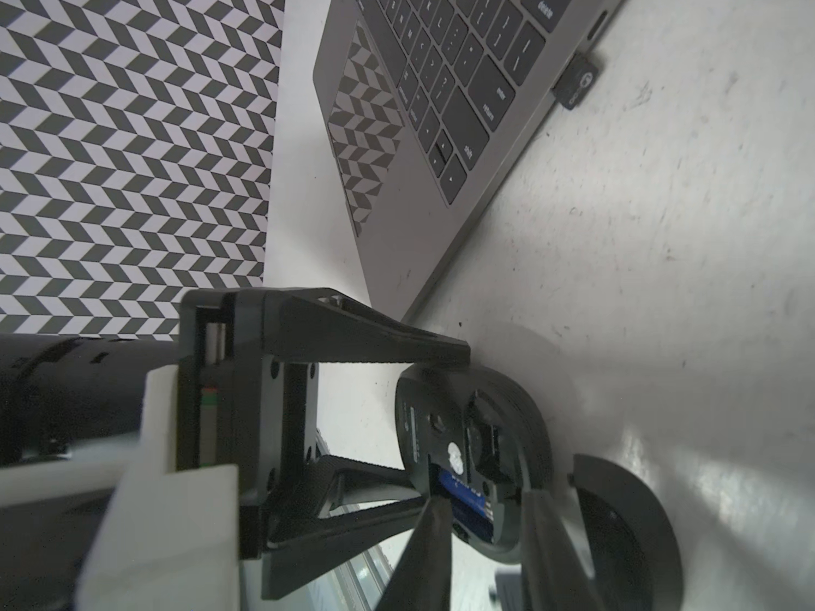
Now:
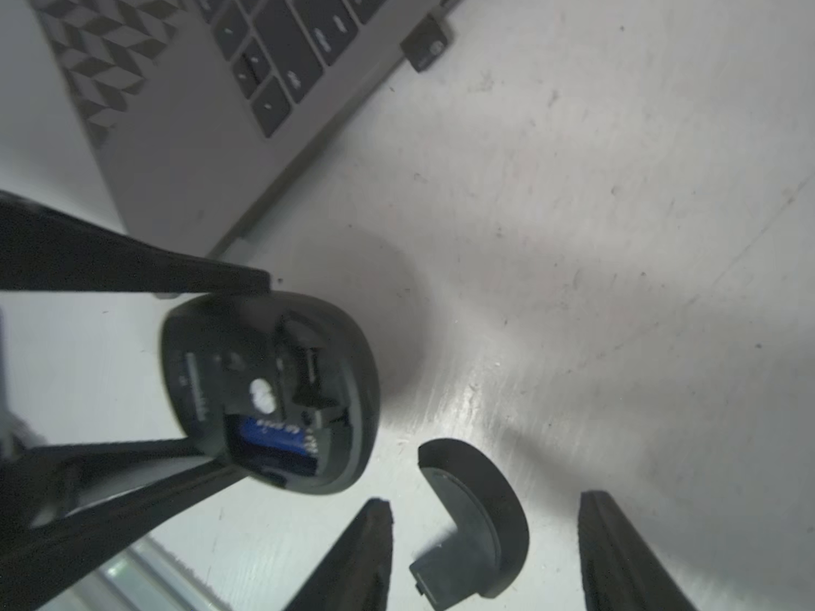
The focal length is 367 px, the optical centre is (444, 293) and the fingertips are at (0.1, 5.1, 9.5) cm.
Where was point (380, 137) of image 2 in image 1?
[538, 181]
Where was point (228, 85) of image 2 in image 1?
[426, 172]
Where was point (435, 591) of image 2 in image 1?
out of view
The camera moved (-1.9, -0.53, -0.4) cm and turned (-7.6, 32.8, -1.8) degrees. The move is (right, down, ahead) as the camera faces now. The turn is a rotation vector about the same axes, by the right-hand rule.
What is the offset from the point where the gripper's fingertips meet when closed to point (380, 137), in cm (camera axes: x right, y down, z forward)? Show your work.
In image 1: (538, 181)
Lens distortion: small
Without the rotation = (538, 181) rotated by (7.6, -32.8, 1.8) degrees = (325, 121)
Parallax in x = 325 − 380 = -55 px
Pixels from centre = 325 − 444 = -119 px
Depth = (focal length × move right − pixels from centre × move ahead) ÷ parallax = (367 × (-1.9) − (-119) × (-0.4)) ÷ (-55) = (-697.3 − 47.6) ÷ (-55) = -744.9 ÷ (-55) = 13.5 cm
Right of the camera ≈ -2.4 cm
Down from the camera ≈ -5.4 cm
Offset = (right, down, depth) − fingertips = (-2.4, -5.4, 13.5) − (0.1, 5.1, 9.5) = (-2.5, -10.5, 4.0) cm
Would closing now pinch that exact spot? no
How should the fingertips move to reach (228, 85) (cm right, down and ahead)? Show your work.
In image 1: (426, 172)
Lens distortion: small
Without the rotation = (426, 172) rotated by (7.6, -32.8, 1.8) degrees = (177, 73)
Parallax in x = 177 − 228 = -51 px
Pixels from centre = 177 − 444 = -267 px
Depth = (focal length × move right − pixels from centre × move ahead) ÷ parallax = (367 × (-1.9) − (-267) × (-0.4)) ÷ (-51) = (-697.3 − 106.8) ÷ (-51) = -804.1 ÷ (-51) = 15.8 cm
Right of the camera ≈ -9.4 cm
Down from the camera ≈ -8.4 cm
Offset = (right, down, depth) − fingertips = (-9.4, -8.4, 15.8) − (0.1, 5.1, 9.5) = (-9.5, -13.5, 6.3) cm
Would closing now pinch that exact spot? no
